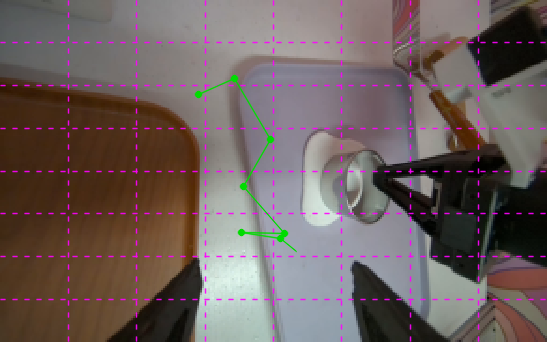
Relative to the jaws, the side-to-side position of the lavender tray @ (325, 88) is 59 millimeters right.
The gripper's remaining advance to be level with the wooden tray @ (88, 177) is 46 millimeters.
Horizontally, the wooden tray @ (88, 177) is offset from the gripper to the left.
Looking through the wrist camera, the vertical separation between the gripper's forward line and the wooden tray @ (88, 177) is 27 millimeters up.
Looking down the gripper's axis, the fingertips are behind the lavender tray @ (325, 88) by 170 millimeters.
